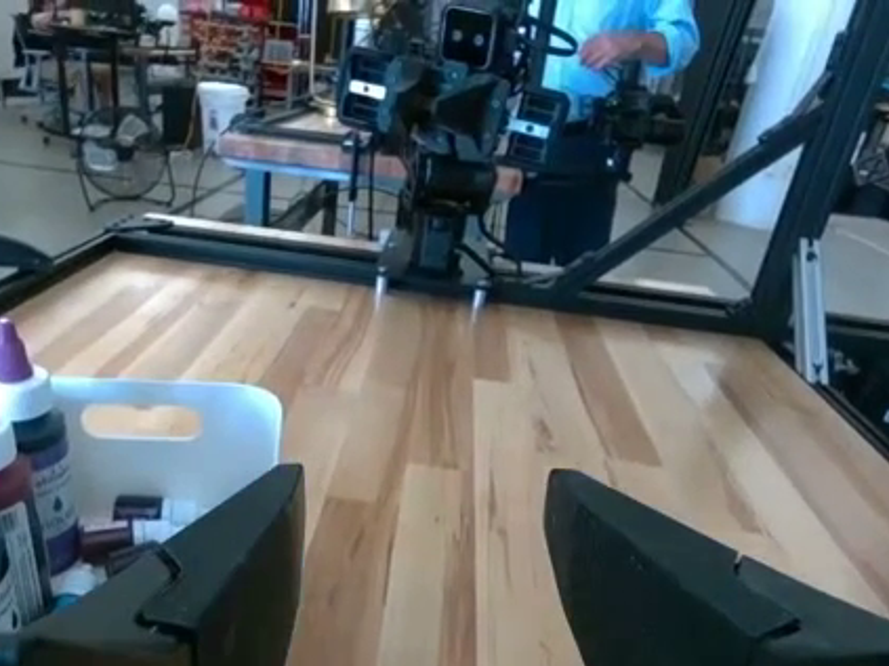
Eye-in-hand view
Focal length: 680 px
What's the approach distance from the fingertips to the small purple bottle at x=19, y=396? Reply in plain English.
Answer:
The along-axis distance from the fingertips to the small purple bottle at x=19, y=396 works out to 16 centimetres.
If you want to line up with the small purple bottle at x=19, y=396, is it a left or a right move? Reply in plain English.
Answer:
To center on the small purple bottle at x=19, y=396, the arm must translate left.
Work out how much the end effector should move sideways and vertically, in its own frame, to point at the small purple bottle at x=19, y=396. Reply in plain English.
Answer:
The in-plane displacement from the gripper axis to the small purple bottle at x=19, y=396 amounts to 16 centimetres left and 4 centimetres down.
